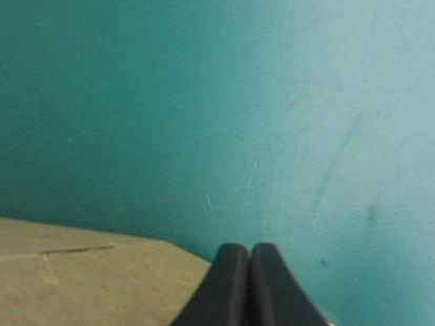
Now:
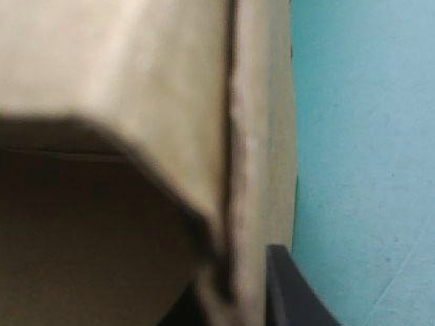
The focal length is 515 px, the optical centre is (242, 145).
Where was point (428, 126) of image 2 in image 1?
[236, 7]
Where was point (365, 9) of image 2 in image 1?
out of view
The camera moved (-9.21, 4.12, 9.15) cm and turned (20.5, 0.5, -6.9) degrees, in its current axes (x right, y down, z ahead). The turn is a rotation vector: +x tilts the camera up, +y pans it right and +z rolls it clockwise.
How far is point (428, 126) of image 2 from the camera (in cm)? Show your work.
Match in image 1: (236, 7)
Lens distortion: small
With the camera's turn undone = (236, 7) rotated by (-20.5, -0.5, 6.9) degrees = (237, 194)
Shift in x = 237 - 428 = -191 px
Pixels from centre = 237 - 242 = -5 px
Depth = (focal length × move right - pixels from centre × move ahead) / shift = (515 × (-9.21) - (-5) × 9.15) / (-191) = (-4743.15 - (-45.75)) / (-191) = -4697.4 / (-191) = 24.6 cm
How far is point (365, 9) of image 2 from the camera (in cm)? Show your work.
Match in image 1: out of view, so can't triangulate
Depth ≈ 29.4 cm
